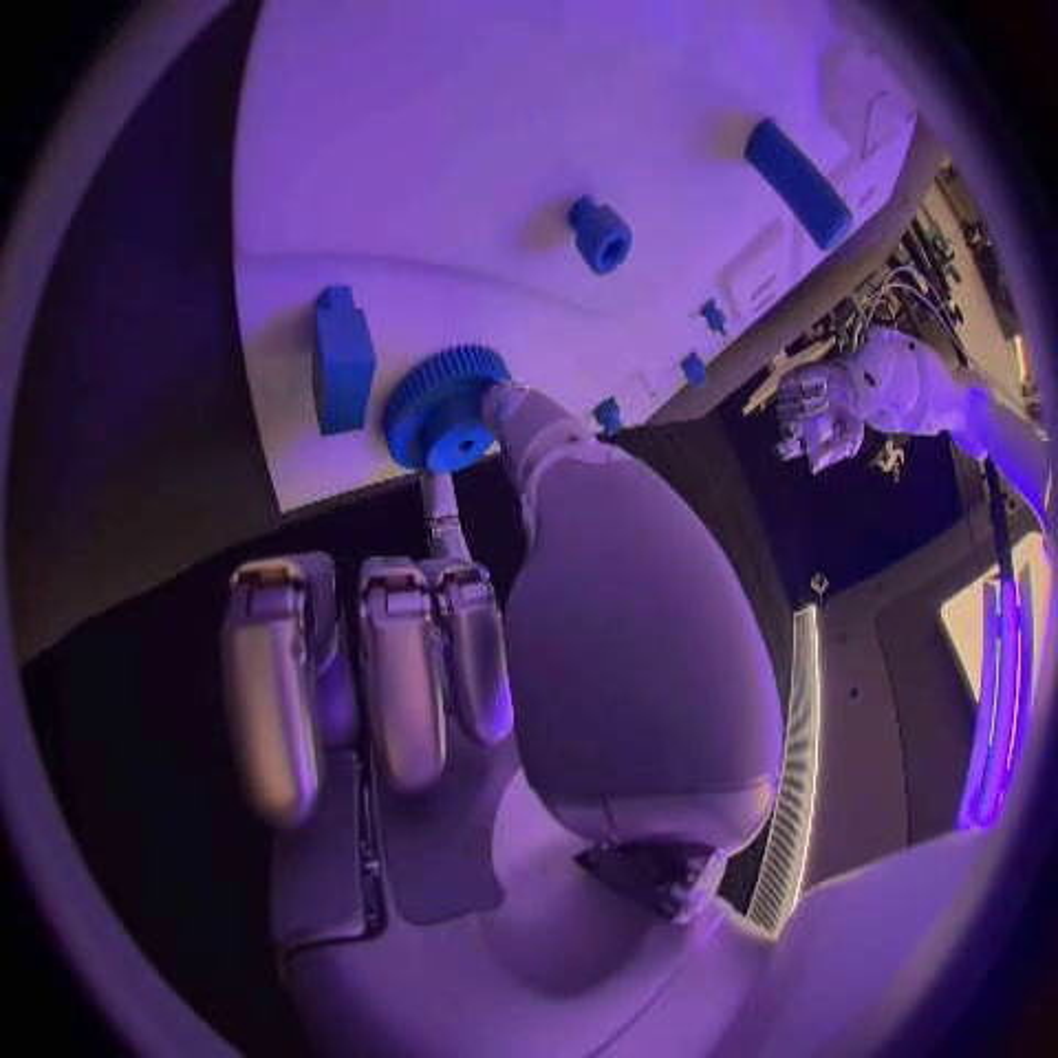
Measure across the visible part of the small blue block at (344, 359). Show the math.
Physical size ≈ 3.1 cm
Edges: (344, 287), (344, 433)
Size in pixels = 433 − 287 = 146 px
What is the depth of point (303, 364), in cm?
7.1
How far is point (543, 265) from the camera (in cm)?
7.6
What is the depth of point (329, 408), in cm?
6.0
